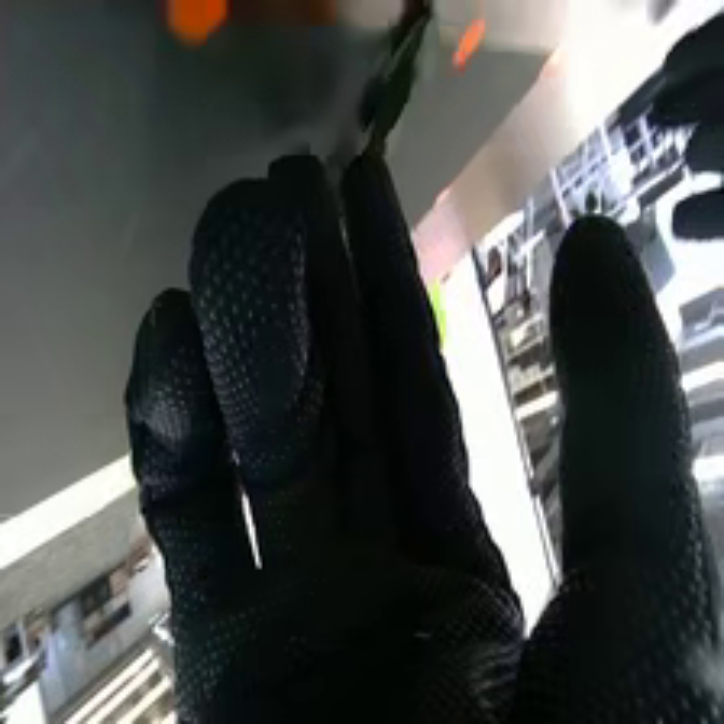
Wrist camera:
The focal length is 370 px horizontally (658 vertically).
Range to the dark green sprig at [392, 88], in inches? about 5.6 inches
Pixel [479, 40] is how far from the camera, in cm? about 15.9 centimeters
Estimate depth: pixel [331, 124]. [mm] about 138 millimeters
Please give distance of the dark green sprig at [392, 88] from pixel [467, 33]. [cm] about 3.6 centimeters
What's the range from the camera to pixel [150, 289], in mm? about 151 millimeters
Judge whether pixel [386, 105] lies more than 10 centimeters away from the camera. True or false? true
